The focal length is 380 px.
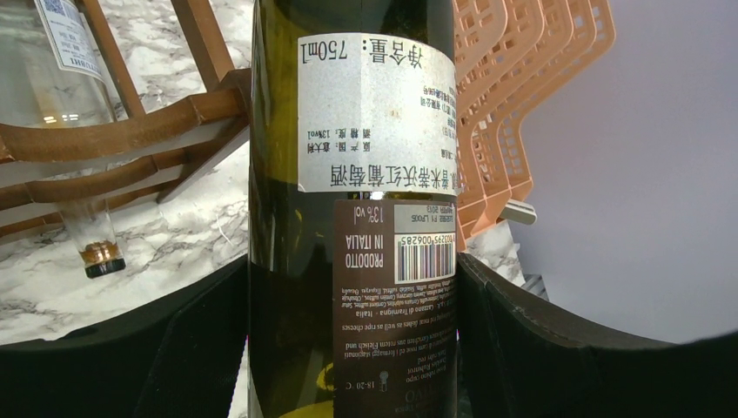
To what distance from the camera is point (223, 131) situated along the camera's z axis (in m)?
0.208

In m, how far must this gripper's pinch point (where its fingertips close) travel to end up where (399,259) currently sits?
0.047

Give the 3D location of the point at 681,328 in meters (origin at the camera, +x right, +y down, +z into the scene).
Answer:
(0.560, 0.209, 0.675)

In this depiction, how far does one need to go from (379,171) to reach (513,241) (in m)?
0.770

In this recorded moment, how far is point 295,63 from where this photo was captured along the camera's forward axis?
4.26 inches

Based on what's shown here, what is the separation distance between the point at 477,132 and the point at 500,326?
0.628 metres

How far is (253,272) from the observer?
0.116 metres

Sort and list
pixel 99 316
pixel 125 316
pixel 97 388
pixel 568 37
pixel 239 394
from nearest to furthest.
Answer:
pixel 97 388 < pixel 125 316 < pixel 99 316 < pixel 239 394 < pixel 568 37

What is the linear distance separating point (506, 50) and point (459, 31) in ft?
0.265

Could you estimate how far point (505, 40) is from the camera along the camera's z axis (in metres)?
0.443

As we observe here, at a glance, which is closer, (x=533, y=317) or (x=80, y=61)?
(x=533, y=317)

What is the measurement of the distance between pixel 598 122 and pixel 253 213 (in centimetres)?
73.2

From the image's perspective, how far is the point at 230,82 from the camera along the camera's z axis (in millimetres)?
189

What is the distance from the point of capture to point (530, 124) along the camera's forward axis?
30.04 inches

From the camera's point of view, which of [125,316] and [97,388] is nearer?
[97,388]

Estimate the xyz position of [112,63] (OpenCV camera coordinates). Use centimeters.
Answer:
(-24.4, -14.1, 34.9)

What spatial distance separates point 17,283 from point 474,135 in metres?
0.638

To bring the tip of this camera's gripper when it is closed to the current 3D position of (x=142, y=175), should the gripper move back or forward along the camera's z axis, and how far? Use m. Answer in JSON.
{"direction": "forward", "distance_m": 0.118}

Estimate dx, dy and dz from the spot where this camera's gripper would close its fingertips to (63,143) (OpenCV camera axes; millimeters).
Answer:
(-124, -49, 9)

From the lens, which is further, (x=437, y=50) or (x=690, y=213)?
(x=690, y=213)

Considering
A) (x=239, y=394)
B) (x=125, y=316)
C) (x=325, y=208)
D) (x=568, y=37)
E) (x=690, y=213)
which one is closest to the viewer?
(x=125, y=316)

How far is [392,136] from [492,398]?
7.6 centimetres

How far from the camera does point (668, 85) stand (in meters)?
0.590

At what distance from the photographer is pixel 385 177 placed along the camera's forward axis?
105 millimetres

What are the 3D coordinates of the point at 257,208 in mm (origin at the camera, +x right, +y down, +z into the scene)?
(-35, -1, 115)

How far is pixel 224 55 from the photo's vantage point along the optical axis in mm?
205

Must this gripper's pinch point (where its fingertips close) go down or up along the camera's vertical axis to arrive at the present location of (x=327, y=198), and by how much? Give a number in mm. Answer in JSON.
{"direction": "up", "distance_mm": 23}
